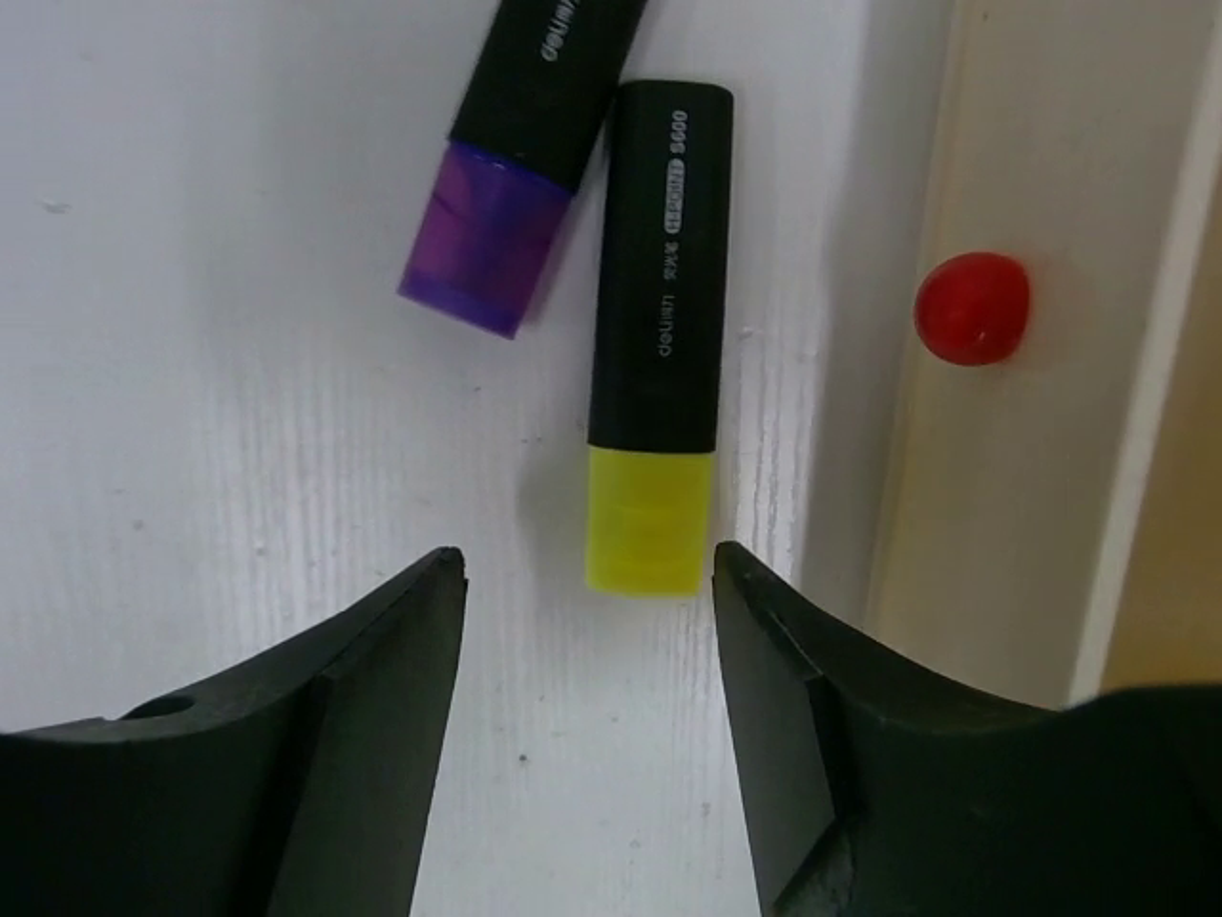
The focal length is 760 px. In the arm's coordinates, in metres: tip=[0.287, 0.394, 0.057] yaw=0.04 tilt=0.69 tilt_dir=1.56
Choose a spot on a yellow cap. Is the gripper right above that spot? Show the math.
Yellow cap: at (648, 522)
Where the gripper would land: (588, 544)
Offset right in the picture ≈ 0.012 m
Offset up in the picture ≈ 0.006 m
Picture right, in the arm's axes = (cos(yaw), sin(yaw)) = (cos(0.04), sin(0.04)) = (0.999, 0.040)
Picture up, in the arm's axes = (-sin(yaw), cos(yaw)) = (-0.040, 0.999)
Move = offset right × picture right + offset up × picture up = 0.012 × (0.999, 0.040) + 0.006 × (-0.040, 0.999) = (0.012, 0.006) m
New position = tip + move = (0.287, 0.394) + (0.012, 0.006) = (0.299, 0.400) m
Length of the move = √(0.012² + 0.006²) = 0.013 m
Lined up (within 0.02 m)? 0.013 < 0.02, so yes
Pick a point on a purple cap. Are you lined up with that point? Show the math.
Purple cap: at (501, 230)
Where the gripper would land: (588, 544)
Offset right in the picture ≈ -0.015 m
Offset up in the picture ≈ 0.065 m
Picture right, in the arm's axes = (cos(yaw), sin(yaw)) = (cos(0.04), sin(0.04)) = (0.999, 0.040)
Picture up, in the arm's axes = (-sin(yaw), cos(yaw)) = (-0.040, 0.999)
Move = offset right × picture right + offset up × picture up = -0.015 × (0.999, 0.040) + 0.065 × (-0.040, 0.999) = (-0.018, 0.064) m
New position = tip + move = (0.287, 0.394) + (-0.018, 0.064) = (0.269, 0.458) m
Length of the move = √((-0.018)² + 0.064²) = 0.066 m
Lined up (within 0.02 m)? 0.066 ≥ 0.02, so no
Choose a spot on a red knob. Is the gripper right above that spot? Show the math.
Red knob: at (972, 306)
Where the gripper would land: (588, 544)
Offset right in the picture ≈ 0.064 m
Offset up in the picture ≈ 0.048 m
Picture right, in the arm's axes = (cos(yaw), sin(yaw)) = (cos(0.04), sin(0.04)) = (0.999, 0.040)
Picture up, in the arm's axes = (-sin(yaw), cos(yaw)) = (-0.040, 0.999)
Move = offset right × picture right + offset up × picture up = 0.064 × (0.999, 0.040) + 0.048 × (-0.040, 0.999) = (0.062, 0.051) m
New position = tip + move = (0.287, 0.394) + (0.062, 0.051) = (0.349, 0.445) m
Length of the move = √(0.062² + 0.051²) = 0.080 m
Lined up (within 0.02 m)? 0.080 ≥ 0.02, so no
